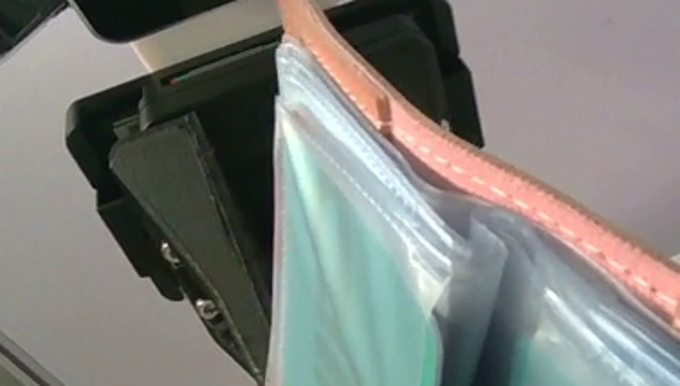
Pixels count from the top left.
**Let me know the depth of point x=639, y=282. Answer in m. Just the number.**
0.062

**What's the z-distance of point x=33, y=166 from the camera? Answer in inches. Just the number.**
25.7

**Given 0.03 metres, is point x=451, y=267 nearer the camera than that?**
no

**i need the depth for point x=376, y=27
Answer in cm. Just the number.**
19.0

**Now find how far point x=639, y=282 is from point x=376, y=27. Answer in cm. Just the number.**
13.7

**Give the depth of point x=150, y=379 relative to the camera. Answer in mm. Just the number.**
753

